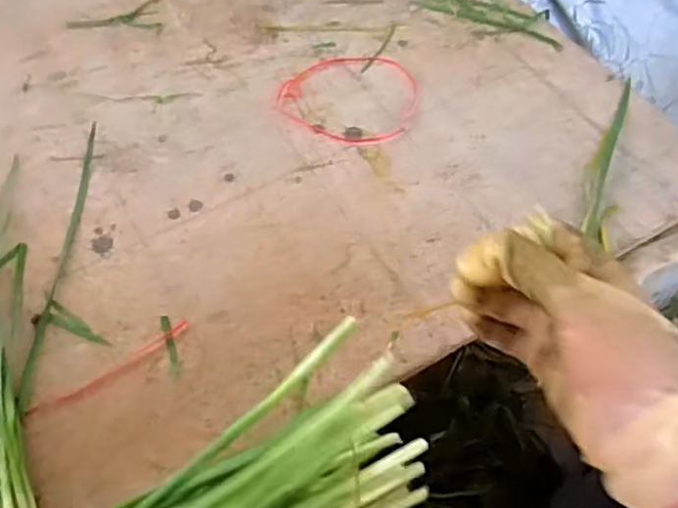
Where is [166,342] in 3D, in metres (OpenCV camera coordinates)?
(-0.128, 0.066, 0.495)

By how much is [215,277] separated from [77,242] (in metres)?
0.121

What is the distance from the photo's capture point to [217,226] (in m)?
0.555

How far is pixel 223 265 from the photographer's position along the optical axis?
536 mm

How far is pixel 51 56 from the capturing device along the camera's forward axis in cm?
67.4

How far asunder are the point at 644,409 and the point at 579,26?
2.507ft

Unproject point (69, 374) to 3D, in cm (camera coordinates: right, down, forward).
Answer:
(-19.4, 8.7, 48.0)

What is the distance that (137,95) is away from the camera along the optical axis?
2.112 ft

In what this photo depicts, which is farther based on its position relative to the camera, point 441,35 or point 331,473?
point 441,35

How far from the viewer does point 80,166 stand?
0.595m

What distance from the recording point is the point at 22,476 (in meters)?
0.420

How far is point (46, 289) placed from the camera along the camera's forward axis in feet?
1.702

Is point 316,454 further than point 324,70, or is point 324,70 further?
point 324,70

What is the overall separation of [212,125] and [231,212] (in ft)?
0.346

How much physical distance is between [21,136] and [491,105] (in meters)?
0.436

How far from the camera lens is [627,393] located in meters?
0.278

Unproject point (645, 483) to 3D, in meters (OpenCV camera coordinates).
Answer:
(0.126, 0.094, 0.281)

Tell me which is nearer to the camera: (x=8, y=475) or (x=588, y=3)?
(x=8, y=475)

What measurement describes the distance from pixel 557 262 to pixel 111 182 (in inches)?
16.08

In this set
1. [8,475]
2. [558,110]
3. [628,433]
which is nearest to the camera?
[628,433]

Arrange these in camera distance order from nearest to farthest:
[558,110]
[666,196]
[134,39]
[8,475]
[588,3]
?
1. [8,475]
2. [666,196]
3. [558,110]
4. [134,39]
5. [588,3]

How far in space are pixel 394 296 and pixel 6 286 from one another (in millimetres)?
304

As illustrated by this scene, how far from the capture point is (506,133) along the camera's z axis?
606mm
